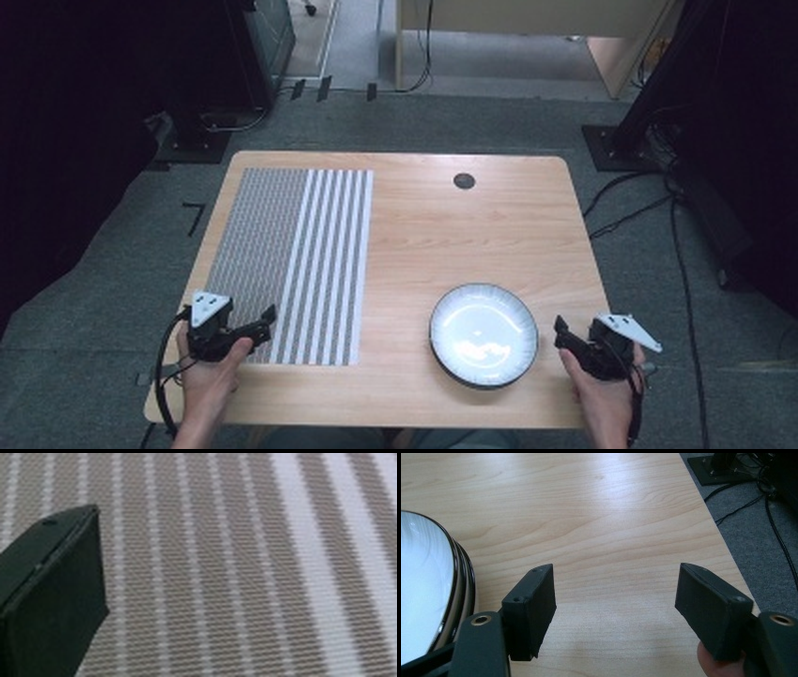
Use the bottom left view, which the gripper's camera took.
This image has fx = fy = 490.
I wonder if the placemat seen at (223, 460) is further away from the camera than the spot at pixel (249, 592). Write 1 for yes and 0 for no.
1
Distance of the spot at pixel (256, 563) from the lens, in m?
The camera is 0.17 m from the spot at pixel (256, 563).
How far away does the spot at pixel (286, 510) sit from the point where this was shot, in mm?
It's roughly 184 mm from the lens.
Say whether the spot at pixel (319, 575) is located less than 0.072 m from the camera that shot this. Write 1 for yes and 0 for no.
0
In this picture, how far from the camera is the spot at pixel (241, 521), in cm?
18 cm.
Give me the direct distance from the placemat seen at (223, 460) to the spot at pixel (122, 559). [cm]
I'd say 6 cm.
